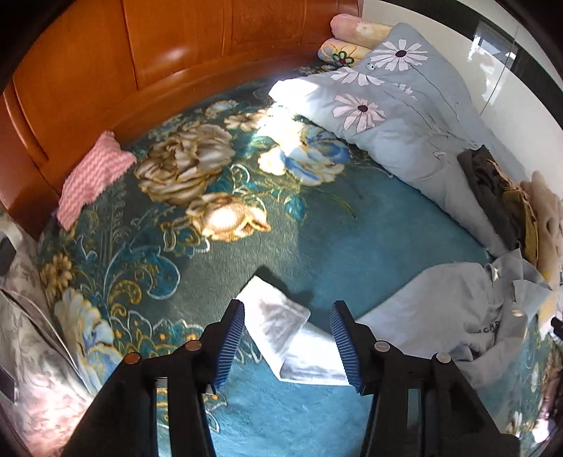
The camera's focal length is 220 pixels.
Euclidean the surface at <332, 188>–the teal floral bedspread located at <369, 229> (millimetres) ... 101
farther from lens, the surface at <271, 336> or the surface at <332, 188> ... surface at <332, 188>
measured depth of the teal floral bedspread located at <369, 229> (millimetres) ... 340
less depth (the surface at <211, 158> vs the surface at <160, 296>) ... surface at <160, 296>
distance camera to the surface at <111, 265> (millimetres) ... 258
